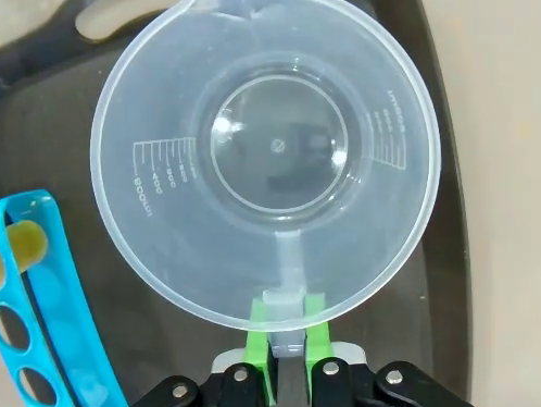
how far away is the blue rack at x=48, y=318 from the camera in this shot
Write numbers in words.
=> Twenty centimetres.
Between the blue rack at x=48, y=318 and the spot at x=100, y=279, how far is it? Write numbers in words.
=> Four centimetres.
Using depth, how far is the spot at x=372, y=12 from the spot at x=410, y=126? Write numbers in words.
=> Thirteen centimetres.
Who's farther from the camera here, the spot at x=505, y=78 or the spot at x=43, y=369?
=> The spot at x=505, y=78.
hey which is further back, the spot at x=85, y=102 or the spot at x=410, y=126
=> The spot at x=85, y=102.
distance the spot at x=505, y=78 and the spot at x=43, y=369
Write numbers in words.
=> Thirty-two centimetres.
